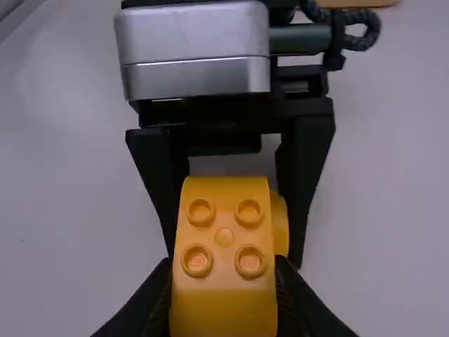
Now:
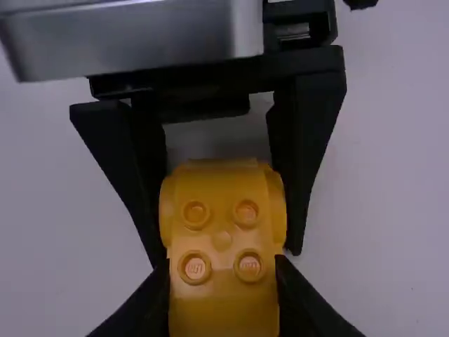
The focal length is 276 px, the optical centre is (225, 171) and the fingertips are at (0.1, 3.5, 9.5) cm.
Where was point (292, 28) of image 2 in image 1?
[294, 84]
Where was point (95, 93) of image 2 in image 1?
[143, 125]
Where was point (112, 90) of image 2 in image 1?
[155, 124]
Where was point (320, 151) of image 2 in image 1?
[315, 175]
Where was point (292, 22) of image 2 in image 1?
[295, 81]
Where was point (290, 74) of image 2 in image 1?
[292, 116]
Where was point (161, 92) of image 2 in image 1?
[193, 125]
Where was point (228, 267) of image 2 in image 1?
[229, 261]
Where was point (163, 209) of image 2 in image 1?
[179, 216]
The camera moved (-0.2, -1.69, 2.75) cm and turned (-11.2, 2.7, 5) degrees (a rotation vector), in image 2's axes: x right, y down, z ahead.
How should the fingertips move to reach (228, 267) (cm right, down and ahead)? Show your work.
Same point in image 1: (229, 261)
Lens distortion: small
Without the rotation = (229, 261) rotated by (11.2, -2.7, -5) degrees = (221, 204)
Shift in y = 204 - 267 = -63 px
Pixels from centre = 204 - 171 = 33 px
Depth = (focal length * move down - pixels from centre * move ahead) / shift = (276 * (-1.69) - 33 * 2.75) / (-63) = (-466.44 - 90.75) / (-63) = -557.19 / (-63) = 8.8 cm
Right of the camera = (x - centre x) * depth / focal length = (228 - 225) * 8.8 / 276 = 0.1 cm
Down from the camera = (y - centre y) * depth / focal length = (267 - 171) * 8.8 / 276 = 3.1 cm
From the fingertips = (right, down, depth) - fingertips = (0.1, 3.1, 8.8) - (0.1, 3.5, 9.5) = (0.0, -0.4, -0.7) cm
Is that point where the fingertips would close? yes
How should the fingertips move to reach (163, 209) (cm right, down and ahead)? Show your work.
Same point in image 1: (179, 216)
Lens distortion: small
Without the rotation = (179, 216) rotated by (11.2, -2.7, -5) degrees = (168, 166)
Shift in y = 166 - 209 = -43 px
Pixels from centre = 166 - 171 = -5 px
Depth = (focal length * move down - pixels from centre * move ahead) / shift = (276 * (-1.69) - (-5) * 2.75) / (-43) = (-466.44 - (-13.75)) / (-43) = -452.69 / (-43) = 10.5 cm
Right of the camera = (x - centre x) * depth / focal length = (163 - 225) * 10.5 / 276 = -2.4 cm
Down from the camera = (y - centre y) * depth / focal length = (209 - 171) * 10.5 / 276 = 1.4 cm
From the fingertips = (right, down, depth) - fingertips = (-2.4, 1.4, 10.5) - (0.1, 3.5, 9.5) = (-2.5, -2.1, 1.0) cm
Is that point where the fingertips would close? no
